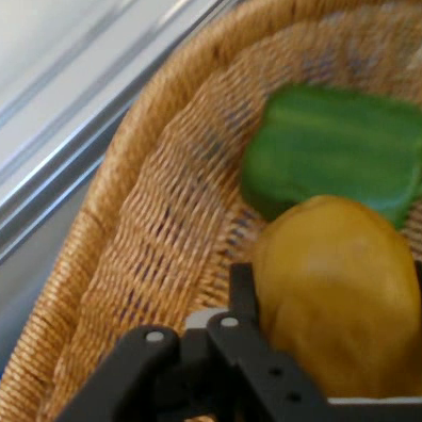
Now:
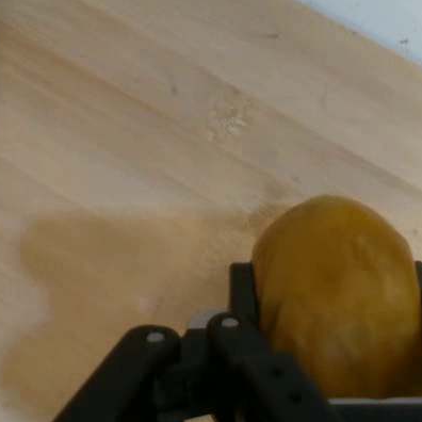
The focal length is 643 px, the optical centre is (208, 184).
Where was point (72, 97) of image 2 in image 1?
out of view
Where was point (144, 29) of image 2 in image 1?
out of view
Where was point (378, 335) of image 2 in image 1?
moved
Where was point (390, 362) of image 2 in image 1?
moved
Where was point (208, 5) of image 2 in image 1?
out of view
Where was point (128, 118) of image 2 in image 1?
out of view
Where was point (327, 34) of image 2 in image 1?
out of view
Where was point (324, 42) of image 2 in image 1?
out of view
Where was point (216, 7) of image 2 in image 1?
out of view
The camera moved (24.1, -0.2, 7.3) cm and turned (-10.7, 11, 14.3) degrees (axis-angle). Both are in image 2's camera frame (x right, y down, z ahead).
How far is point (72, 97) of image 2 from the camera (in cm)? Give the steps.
In image 1: out of view, so can't triangulate
Depth by eye ≈ 25.4 cm
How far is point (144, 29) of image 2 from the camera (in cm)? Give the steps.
In image 1: out of view, so can't triangulate
Depth by eye ≈ 26.0 cm
